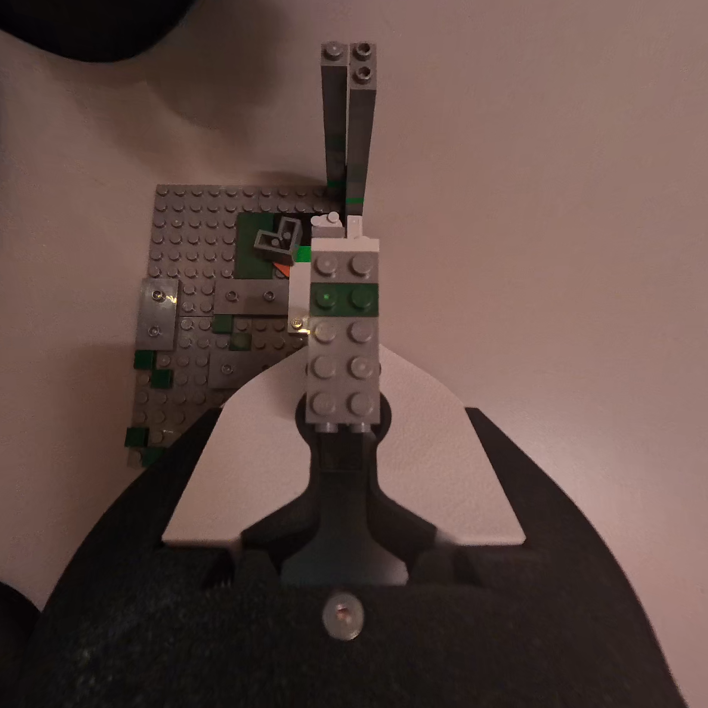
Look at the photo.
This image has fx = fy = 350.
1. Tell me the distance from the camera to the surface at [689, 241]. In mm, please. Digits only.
171
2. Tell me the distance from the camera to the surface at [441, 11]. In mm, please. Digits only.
197
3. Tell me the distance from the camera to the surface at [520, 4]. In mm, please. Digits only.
199
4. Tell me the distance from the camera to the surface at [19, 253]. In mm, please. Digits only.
160
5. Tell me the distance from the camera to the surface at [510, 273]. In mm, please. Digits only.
165
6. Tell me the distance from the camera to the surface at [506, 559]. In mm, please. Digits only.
59
